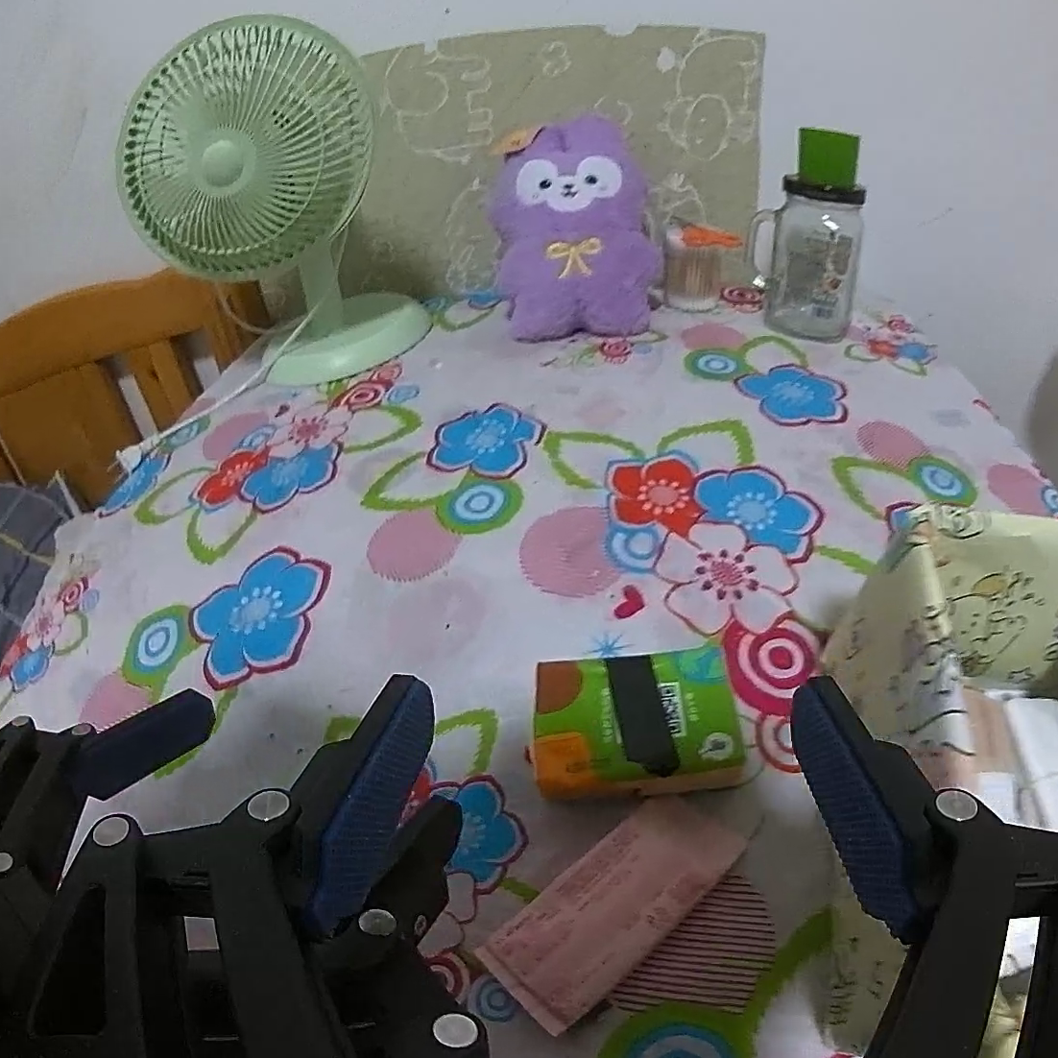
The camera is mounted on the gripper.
- Find the true width of the green tissue pack at [636, 719].
A) 1.4 inches
B) 2.8 inches
- B
- Say which is more distant from the camera: the table at [462, 602] or the folded pink cloth at [615, 901].
A) the folded pink cloth
B) the table
- B
